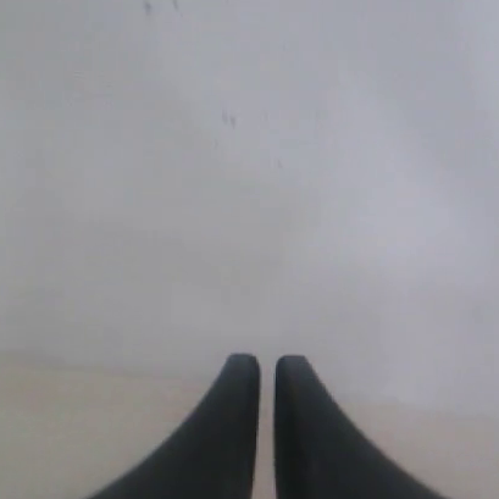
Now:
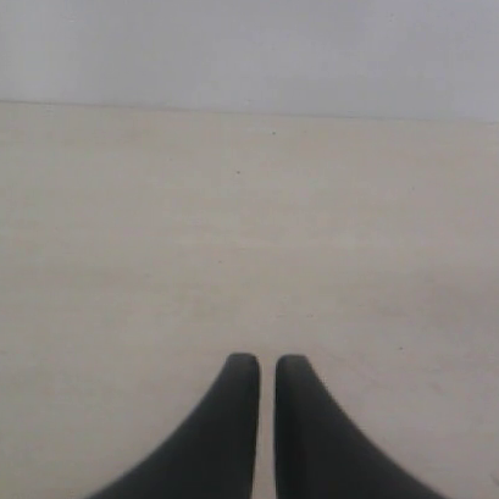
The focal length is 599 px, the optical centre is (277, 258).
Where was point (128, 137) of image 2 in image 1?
[10, 385]
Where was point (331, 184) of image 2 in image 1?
hidden
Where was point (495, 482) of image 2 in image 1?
out of view
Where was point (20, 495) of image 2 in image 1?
out of view
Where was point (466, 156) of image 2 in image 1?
hidden
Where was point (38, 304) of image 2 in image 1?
out of view
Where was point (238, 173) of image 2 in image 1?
[117, 434]
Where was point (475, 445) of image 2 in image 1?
out of view
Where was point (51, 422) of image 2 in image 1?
out of view
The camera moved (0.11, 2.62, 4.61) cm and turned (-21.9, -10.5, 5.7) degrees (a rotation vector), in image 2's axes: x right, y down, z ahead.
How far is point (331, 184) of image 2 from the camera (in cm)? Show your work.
In image 1: hidden, so can't triangulate
Estimated depth ≈ 55.1 cm
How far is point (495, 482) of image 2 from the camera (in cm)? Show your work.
In image 1: out of view, so can't triangulate
Estimated depth ≈ 30.7 cm
